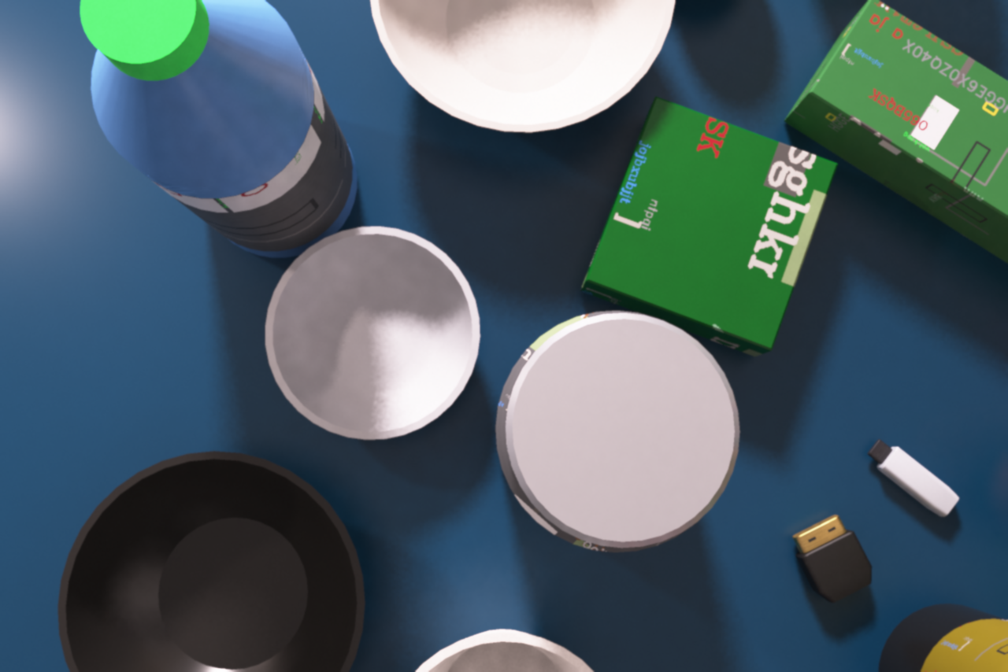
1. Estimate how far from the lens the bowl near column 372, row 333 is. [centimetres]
About 44.2 cm.
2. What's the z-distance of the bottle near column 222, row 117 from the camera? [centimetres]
That's 30.7 cm.
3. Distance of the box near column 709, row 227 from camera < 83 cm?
Yes.
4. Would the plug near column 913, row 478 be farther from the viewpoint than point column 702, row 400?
Yes.
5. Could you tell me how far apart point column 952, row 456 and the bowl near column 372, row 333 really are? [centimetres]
roughly 25.0 cm
